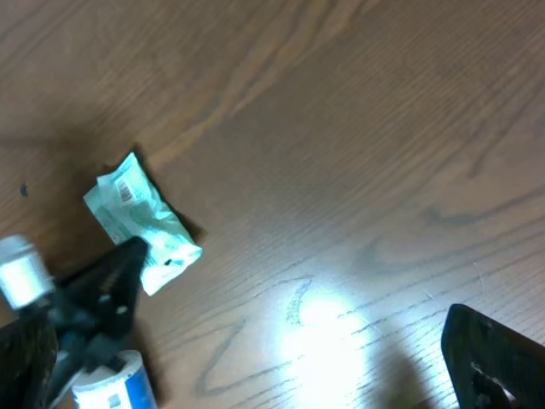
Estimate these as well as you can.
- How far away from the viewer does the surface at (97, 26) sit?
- roughly 38.6 cm
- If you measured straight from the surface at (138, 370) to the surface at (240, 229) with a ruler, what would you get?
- roughly 18.4 cm
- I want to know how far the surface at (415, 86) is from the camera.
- roughly 35.3 cm
